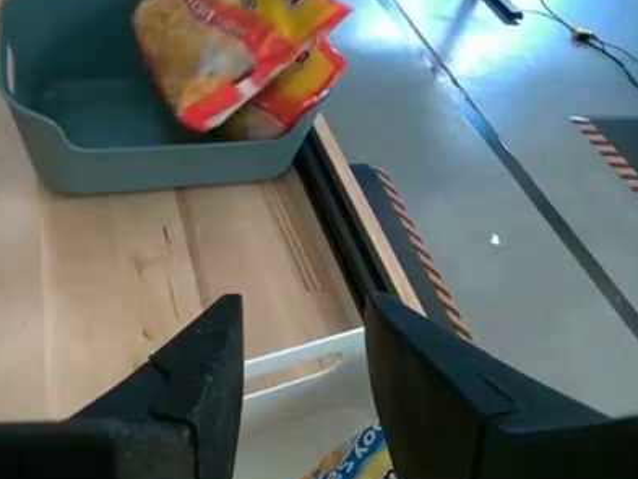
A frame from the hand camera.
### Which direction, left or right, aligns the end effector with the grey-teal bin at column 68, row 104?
The grey-teal bin at column 68, row 104? left.

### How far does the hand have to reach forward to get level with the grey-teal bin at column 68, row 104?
Approx. 0.311 metres.

